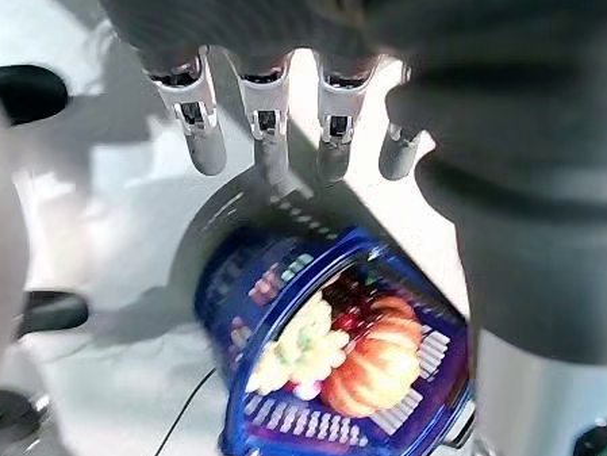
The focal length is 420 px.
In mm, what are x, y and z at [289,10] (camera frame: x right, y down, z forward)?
(-2, -36, 75)

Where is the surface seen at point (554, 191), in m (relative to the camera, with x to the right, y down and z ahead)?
(0.030, -0.004, 0.052)

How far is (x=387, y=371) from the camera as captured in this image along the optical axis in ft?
2.14

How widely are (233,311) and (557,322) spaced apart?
53.5 centimetres

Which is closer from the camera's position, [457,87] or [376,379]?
[457,87]

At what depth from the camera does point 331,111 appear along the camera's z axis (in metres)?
0.16

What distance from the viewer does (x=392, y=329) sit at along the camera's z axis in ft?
2.19

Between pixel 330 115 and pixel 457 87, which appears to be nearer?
pixel 457 87

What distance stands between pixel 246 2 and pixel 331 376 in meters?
0.69

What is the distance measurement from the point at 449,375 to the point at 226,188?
514mm

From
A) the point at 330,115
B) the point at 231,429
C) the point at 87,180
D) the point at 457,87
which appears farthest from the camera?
the point at 87,180

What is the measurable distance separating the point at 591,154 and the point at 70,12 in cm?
69.4

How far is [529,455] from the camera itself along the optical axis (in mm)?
72

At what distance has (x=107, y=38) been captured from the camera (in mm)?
617

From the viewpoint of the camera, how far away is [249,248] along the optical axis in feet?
2.10

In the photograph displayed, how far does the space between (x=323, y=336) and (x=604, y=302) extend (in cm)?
52.5

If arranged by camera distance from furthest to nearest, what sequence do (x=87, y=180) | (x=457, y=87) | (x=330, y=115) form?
(x=87, y=180)
(x=330, y=115)
(x=457, y=87)

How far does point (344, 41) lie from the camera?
0.09m

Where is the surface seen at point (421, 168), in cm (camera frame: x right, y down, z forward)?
(2.0, -1.0, 7.4)

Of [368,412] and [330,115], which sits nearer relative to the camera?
[330,115]

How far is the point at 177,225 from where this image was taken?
2.378 ft

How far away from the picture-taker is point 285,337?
0.54 metres
